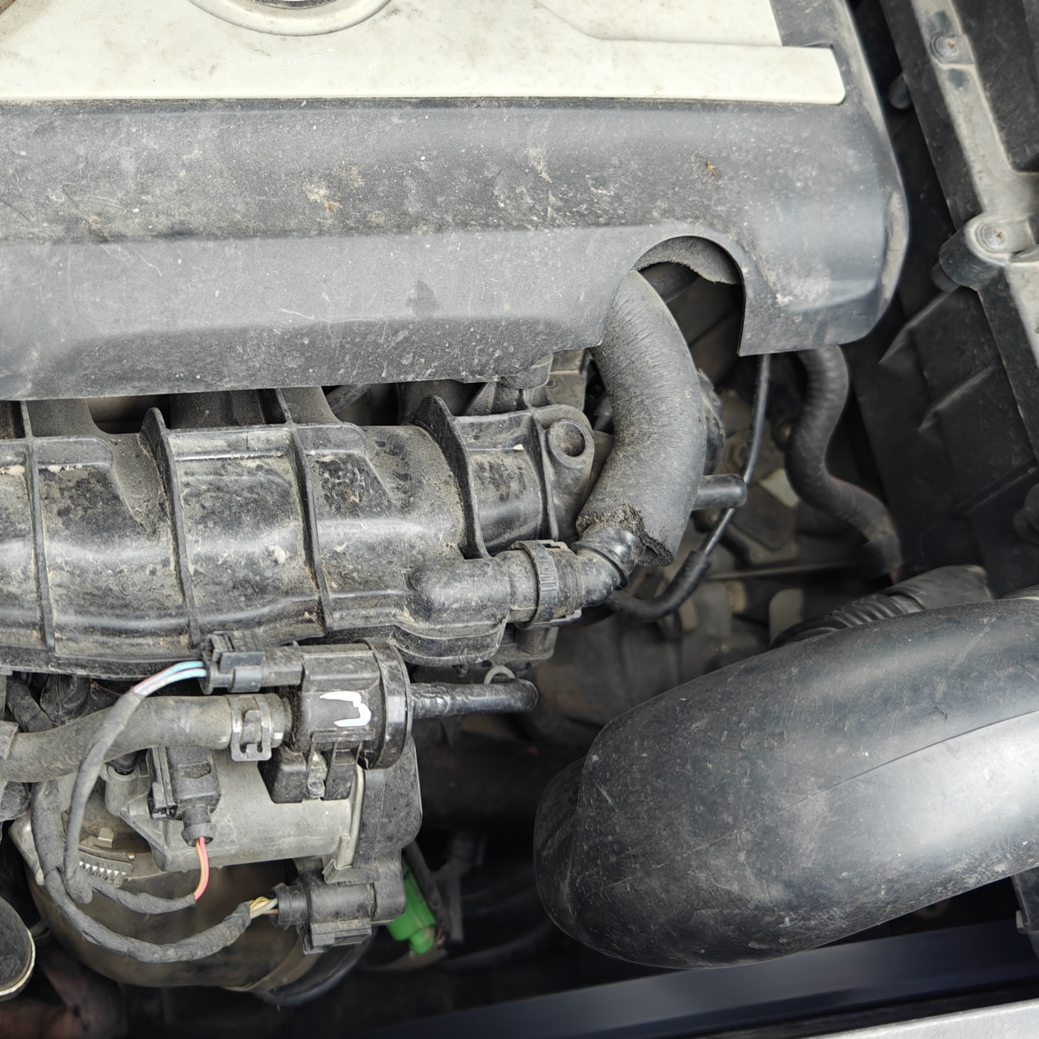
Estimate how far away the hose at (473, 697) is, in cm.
60.9
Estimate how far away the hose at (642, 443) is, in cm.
60.2
